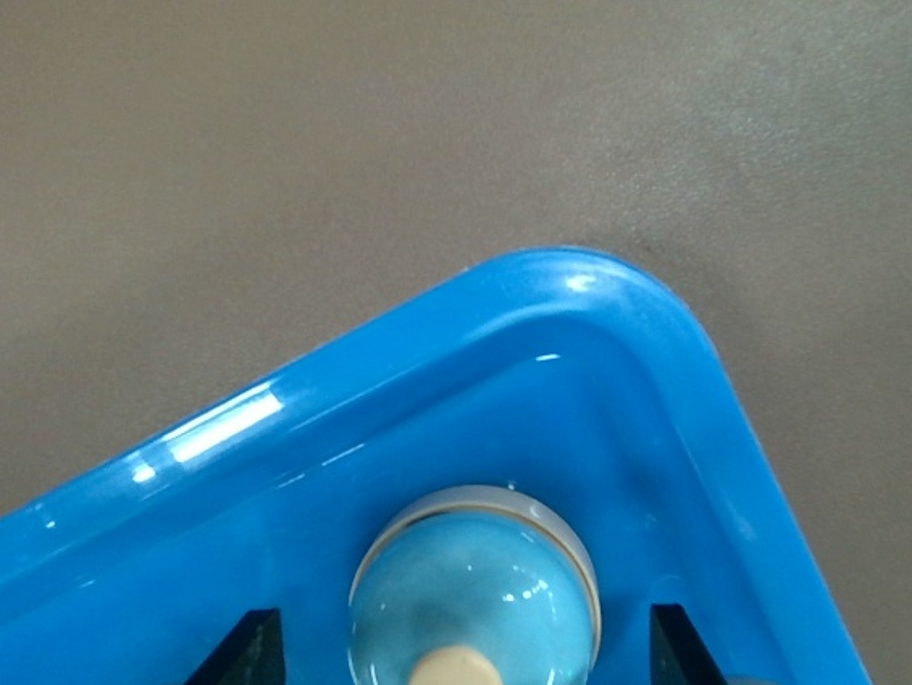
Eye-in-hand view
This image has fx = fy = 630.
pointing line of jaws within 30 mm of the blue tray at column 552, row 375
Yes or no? No
